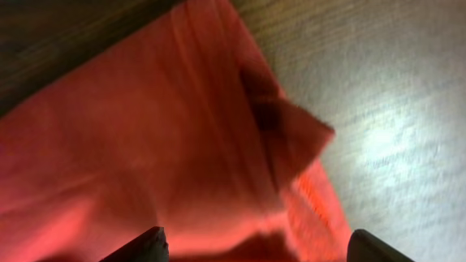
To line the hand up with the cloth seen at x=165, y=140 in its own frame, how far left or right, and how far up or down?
Move the gripper 35 mm left and 31 mm up.
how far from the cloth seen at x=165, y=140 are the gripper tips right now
Around 51 mm, I'd say.
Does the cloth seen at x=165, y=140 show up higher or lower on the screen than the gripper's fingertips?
In the picture, the cloth seen at x=165, y=140 appears higher than the gripper's fingertips.
